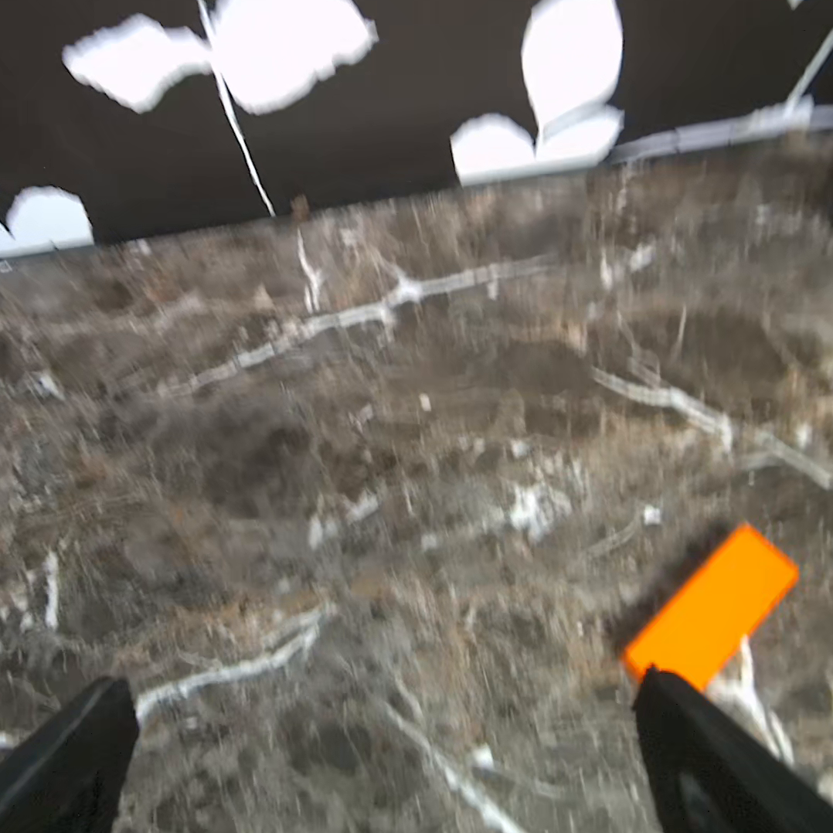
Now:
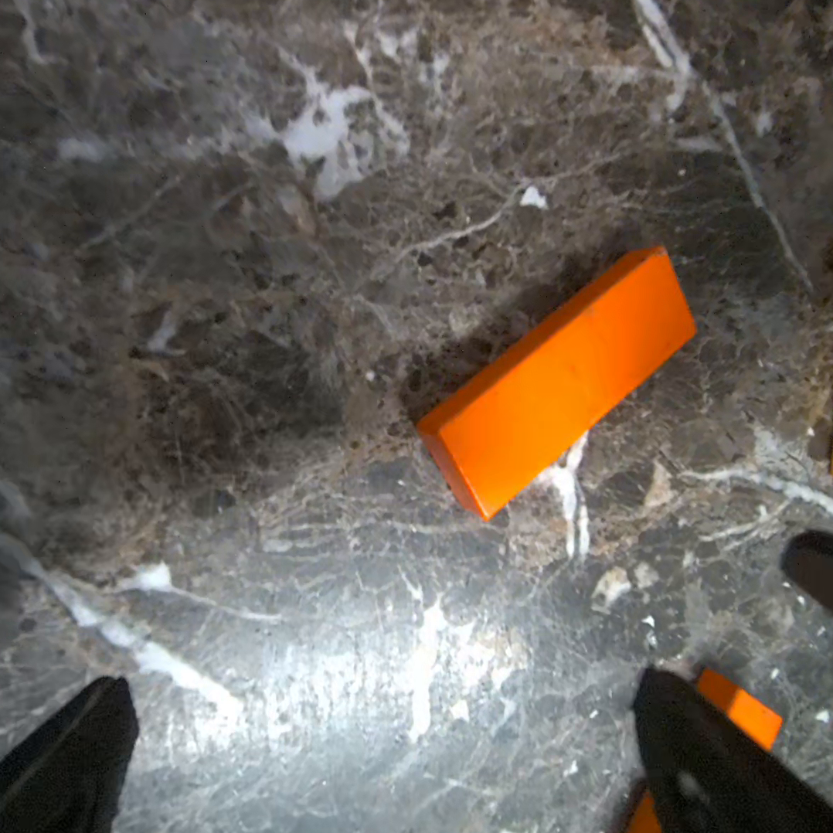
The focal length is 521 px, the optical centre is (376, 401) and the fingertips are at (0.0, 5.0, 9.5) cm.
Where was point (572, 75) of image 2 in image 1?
[652, 448]
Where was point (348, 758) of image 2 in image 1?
out of view
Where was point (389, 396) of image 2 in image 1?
[595, 639]
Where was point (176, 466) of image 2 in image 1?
[485, 686]
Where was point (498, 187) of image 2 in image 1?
[627, 511]
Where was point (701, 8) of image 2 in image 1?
[723, 390]
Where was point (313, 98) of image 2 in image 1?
[518, 494]
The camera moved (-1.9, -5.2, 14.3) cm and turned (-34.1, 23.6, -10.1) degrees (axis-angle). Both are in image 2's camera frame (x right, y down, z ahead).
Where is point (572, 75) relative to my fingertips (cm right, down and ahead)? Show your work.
In image 1: (652, 448)
Lens distortion: small
With the camera's turn undone = (652, 448) rotated by (34.1, -23.6, 10.1) degrees = (442, 156)
Parallax in x = 442 - 572 = -130 px
Pixels from centre = 442 - 376 = 66 px
Depth = (focal length · move right - pixels from centre · move ahead) / parallax = (521 · (-1.9) - 66 · 14.3) / (-130) = (-989.9 - 943.8) / (-130) = -1933.7 / (-130) = 14.9 cm
Right of the camera ≈ 5.6 cm
Down from the camera ≈ -8.8 cm
Offset = (right, down, depth) - fingertips = (5.6, -8.8, 14.9) - (0.0, 5.0, 9.5) = (5.6, -13.8, 5.4) cm
Would the fingertips close on that exact spot? no
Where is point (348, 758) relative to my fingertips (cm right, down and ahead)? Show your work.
In image 1: out of view, so can't triangulate
Depth ≈ 14.8 cm
Right of the camera ≈ -0.8 cm
Down from the camera ≈ 9.5 cm
Offset = (right, down, depth) - fingertips = (-0.8, 9.5, 14.8) - (0.0, 5.0, 9.5) = (-0.8, 4.5, 5.3) cm
Would the fingertips close on that exact spot? no
